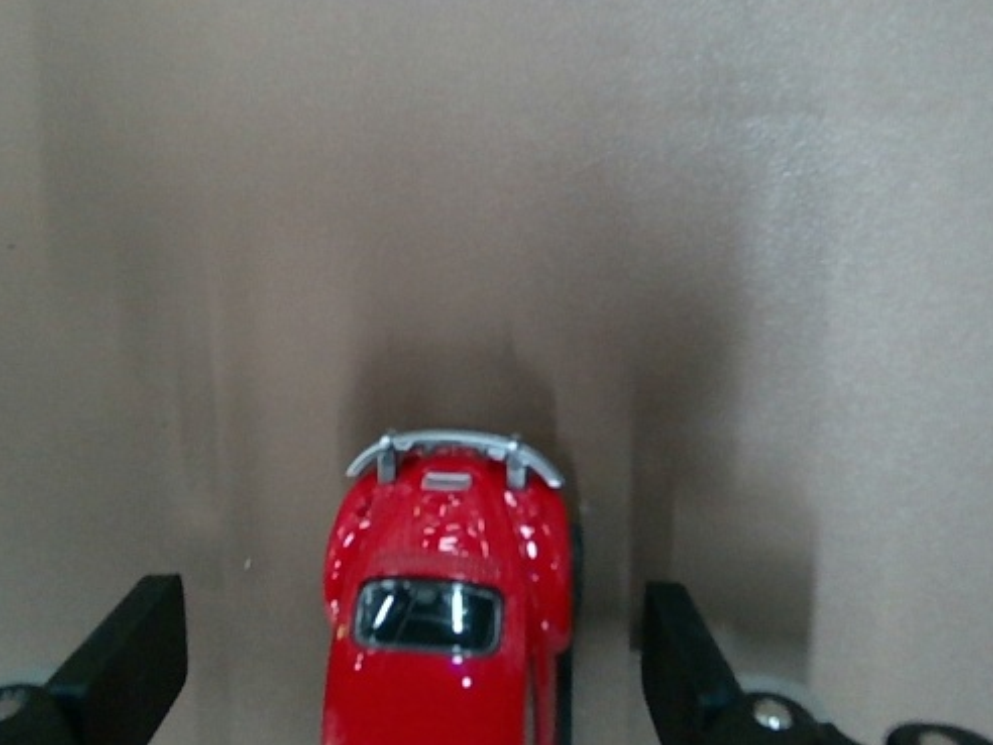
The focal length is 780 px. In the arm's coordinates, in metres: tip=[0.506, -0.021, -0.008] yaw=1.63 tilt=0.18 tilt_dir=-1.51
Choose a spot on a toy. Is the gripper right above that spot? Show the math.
Toy: pixel (449, 560)
Going straight down, the gripper lands at: (421, 600)
Offset right in the picture ≈ 0.016 m
Offset up in the picture ≈ 0.028 m
Picture right, in the arm's axes = (cos(yaw), sin(yaw)) = (cos(1.63), sin(1.63)) = (-0.059, 0.998)
Picture up, in the arm's axes = (-sin(yaw), cos(yaw)) = (-0.998, -0.059)
Move = offset right × picture right + offset up × picture up = 0.016 × (-0.059, 0.998) + 0.028 × (-0.998, -0.059) = (-0.029, 0.014) m
New position = tip + move = (0.506, -0.021) + (-0.029, 0.014) = (0.477, -0.007) m
Length of the move = √((-0.029)² + 0.014²) = 0.032 m
Lined up (within 0.02 m)? 0.032 ≥ 0.02, so no
